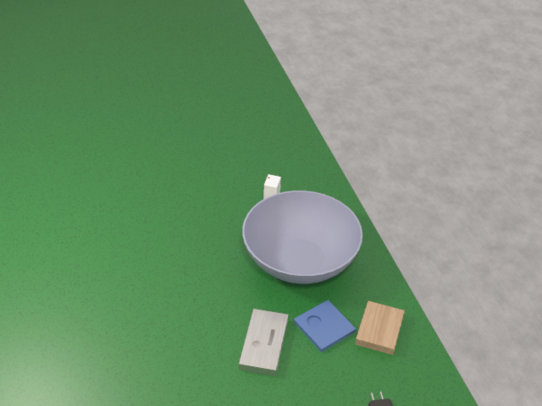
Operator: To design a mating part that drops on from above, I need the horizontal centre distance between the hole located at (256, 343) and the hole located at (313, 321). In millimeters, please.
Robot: 98
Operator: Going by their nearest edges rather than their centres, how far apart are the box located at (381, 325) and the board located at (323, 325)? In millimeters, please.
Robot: 5
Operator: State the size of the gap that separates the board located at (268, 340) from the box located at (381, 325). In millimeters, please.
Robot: 104
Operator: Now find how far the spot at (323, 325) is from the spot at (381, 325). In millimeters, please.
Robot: 85
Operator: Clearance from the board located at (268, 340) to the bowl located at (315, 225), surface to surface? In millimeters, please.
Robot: 50
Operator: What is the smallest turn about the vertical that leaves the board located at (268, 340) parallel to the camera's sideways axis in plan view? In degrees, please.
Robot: 79
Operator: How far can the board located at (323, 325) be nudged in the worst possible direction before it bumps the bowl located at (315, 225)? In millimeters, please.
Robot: 30
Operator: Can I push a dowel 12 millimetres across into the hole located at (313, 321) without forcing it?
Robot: Yes.
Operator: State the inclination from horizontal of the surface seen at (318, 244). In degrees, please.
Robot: 7
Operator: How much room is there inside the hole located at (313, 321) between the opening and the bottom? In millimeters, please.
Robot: 4
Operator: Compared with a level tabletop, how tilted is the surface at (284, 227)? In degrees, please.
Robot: 37
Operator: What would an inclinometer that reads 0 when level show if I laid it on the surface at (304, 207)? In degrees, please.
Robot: 59
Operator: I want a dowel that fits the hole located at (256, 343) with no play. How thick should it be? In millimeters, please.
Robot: 12
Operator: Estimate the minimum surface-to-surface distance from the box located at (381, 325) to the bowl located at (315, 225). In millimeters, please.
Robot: 60
